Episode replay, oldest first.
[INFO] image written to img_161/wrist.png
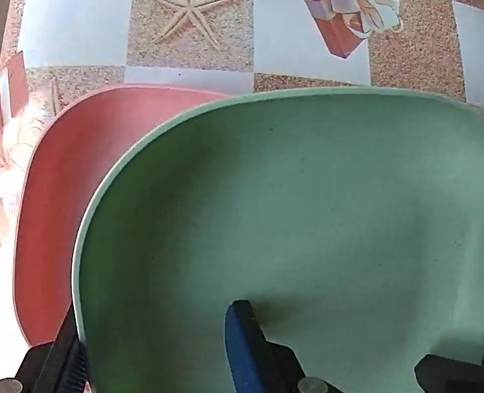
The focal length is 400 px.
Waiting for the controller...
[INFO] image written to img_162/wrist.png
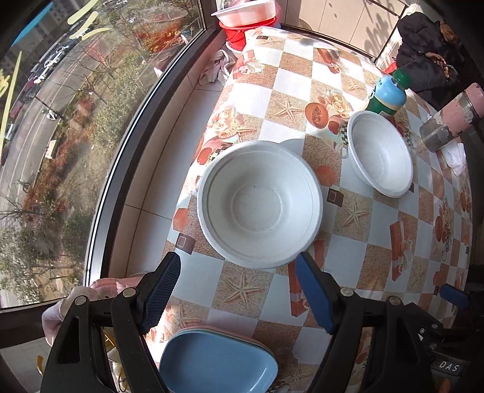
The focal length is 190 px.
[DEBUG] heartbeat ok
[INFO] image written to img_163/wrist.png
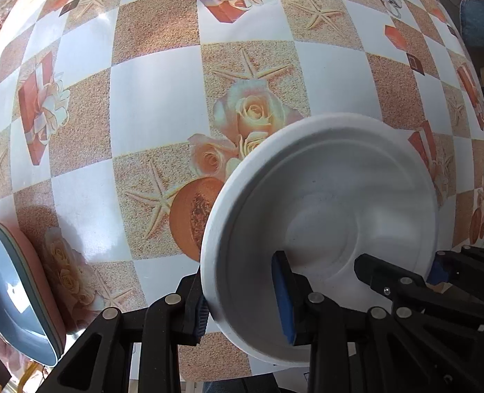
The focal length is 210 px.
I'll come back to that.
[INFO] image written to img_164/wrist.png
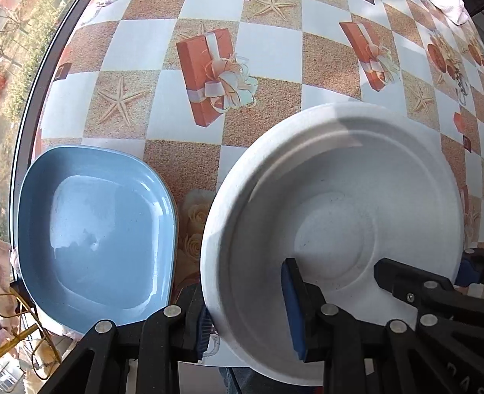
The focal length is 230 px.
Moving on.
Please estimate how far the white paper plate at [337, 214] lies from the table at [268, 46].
19.4 centimeters
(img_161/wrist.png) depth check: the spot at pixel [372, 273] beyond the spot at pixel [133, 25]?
no
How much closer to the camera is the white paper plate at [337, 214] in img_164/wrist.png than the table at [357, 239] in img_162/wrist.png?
10.3 centimeters
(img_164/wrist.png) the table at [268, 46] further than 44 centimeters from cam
no
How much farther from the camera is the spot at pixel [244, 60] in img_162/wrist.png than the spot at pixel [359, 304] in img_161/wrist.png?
12.2 centimeters
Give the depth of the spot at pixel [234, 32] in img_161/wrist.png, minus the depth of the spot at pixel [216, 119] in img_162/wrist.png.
-3.8 centimeters
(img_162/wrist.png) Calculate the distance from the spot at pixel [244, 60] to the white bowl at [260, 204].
28.0 centimeters
